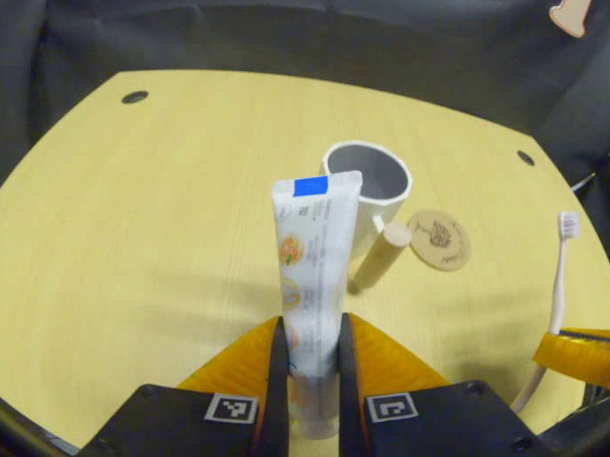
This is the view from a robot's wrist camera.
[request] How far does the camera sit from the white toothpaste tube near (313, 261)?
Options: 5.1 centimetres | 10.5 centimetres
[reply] 10.5 centimetres
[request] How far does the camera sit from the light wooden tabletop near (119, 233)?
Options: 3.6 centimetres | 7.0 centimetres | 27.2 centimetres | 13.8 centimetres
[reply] 27.2 centimetres
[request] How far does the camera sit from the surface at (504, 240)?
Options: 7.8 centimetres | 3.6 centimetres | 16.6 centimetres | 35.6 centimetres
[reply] 35.6 centimetres
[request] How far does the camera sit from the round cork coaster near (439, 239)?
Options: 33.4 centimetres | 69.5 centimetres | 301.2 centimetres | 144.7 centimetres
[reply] 33.4 centimetres
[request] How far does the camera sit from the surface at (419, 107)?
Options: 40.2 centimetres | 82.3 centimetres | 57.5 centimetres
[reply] 57.5 centimetres
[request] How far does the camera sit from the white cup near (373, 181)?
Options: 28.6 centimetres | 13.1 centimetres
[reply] 28.6 centimetres
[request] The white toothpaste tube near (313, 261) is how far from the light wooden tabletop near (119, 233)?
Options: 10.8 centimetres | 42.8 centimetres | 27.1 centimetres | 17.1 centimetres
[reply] 27.1 centimetres
